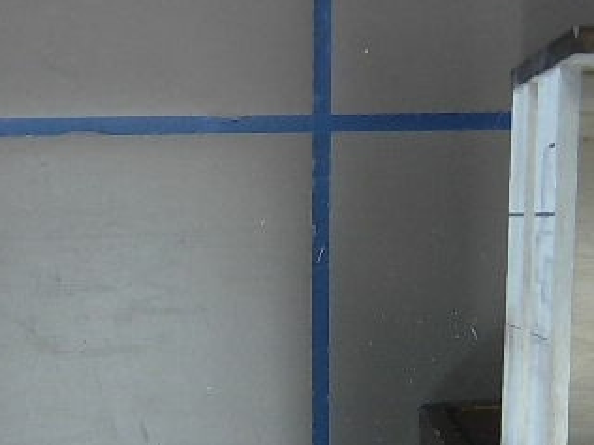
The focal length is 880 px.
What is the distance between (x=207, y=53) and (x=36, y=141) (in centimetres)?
10.7

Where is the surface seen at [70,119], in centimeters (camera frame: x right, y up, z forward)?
(-12.5, 5.7, 48.9)

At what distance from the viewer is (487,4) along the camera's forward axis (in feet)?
1.620

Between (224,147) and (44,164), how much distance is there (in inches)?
3.98

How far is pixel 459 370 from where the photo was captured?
0.511 meters

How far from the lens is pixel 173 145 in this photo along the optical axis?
1.617 ft

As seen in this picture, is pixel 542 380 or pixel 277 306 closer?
pixel 542 380

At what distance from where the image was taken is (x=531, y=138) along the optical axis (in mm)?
370

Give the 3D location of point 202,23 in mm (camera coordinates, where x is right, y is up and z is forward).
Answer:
(-52, 108, 488)

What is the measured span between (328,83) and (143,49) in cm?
10.2

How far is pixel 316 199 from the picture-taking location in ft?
1.637

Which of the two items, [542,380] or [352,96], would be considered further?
[352,96]

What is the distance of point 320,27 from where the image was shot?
19.32 inches

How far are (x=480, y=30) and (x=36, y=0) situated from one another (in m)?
0.241

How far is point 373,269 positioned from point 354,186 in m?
0.048

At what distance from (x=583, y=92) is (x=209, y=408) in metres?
0.277

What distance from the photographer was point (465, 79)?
497mm

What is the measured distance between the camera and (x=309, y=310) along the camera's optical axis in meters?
0.504

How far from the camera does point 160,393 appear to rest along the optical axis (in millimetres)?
505

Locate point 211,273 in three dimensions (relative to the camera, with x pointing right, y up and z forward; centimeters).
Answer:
(-4.9, -2.9, 50.0)
